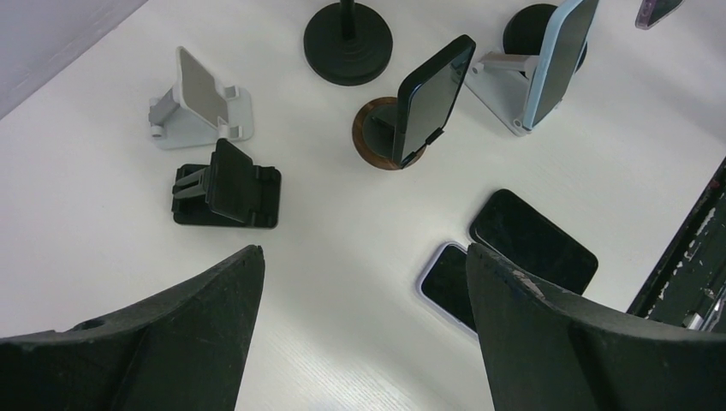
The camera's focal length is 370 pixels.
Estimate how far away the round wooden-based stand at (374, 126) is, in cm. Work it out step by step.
Real size ≈ 8.6 cm
Edge pixels: (373, 100), (377, 168)
Size in the image = √((377 − 373)² + (168 − 100)²) = 68 px
Distance = focal length × real size ÷ size in the image = 370 × 8.6 ÷ 68 = 46.8 cm
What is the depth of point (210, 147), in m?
0.433
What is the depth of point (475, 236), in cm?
43.3
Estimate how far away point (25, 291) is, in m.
0.387
